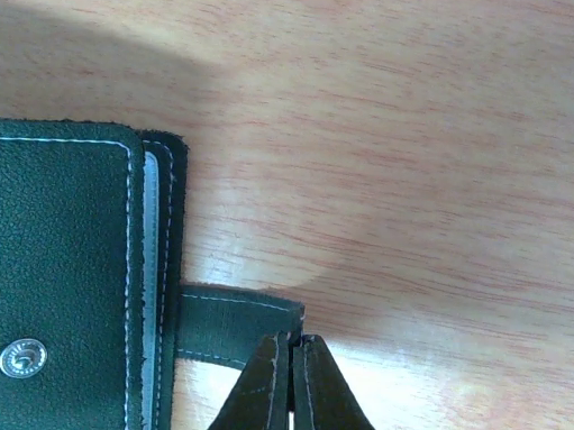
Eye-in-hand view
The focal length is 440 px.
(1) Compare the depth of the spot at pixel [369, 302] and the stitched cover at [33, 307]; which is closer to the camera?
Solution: The stitched cover at [33, 307], it seems.
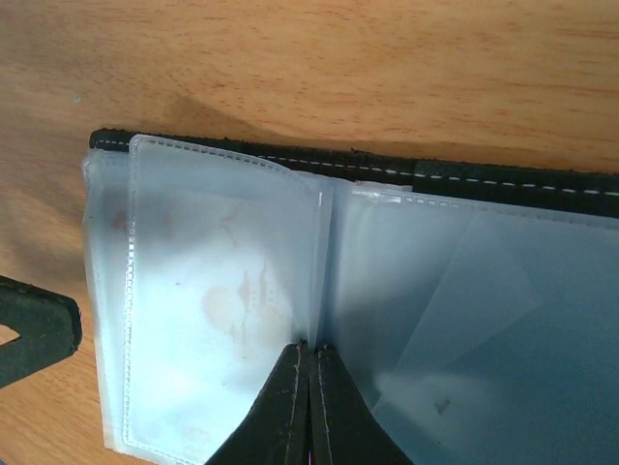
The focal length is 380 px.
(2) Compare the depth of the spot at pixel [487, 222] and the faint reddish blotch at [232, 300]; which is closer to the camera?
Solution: The spot at pixel [487, 222], it seems.
